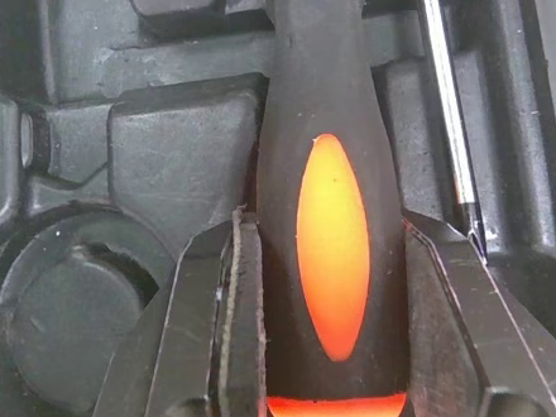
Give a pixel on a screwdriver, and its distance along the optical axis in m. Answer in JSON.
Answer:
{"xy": [329, 185], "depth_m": 0.084}

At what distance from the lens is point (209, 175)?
0.106 m

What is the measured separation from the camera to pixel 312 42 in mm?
91

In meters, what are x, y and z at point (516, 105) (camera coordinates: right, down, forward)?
(0.050, -0.022, 0.101)

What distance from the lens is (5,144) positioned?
11.1cm

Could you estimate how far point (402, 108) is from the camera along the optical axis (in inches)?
4.26

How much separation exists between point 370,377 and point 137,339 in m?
0.039

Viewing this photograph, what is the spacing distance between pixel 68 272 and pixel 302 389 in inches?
2.34

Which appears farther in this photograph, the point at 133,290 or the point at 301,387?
the point at 133,290

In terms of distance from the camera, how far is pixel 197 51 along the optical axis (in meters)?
0.127

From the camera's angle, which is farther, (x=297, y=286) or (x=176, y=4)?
(x=176, y=4)

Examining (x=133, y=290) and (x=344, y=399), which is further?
(x=133, y=290)

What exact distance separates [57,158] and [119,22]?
1.61 inches

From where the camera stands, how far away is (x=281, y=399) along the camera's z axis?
8.3 centimetres

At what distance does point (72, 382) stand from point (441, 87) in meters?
0.102

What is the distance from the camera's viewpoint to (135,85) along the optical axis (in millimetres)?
128

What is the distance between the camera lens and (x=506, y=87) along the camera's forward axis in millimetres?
102

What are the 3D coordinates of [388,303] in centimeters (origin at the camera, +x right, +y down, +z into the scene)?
(1.8, 1.6, 8.3)
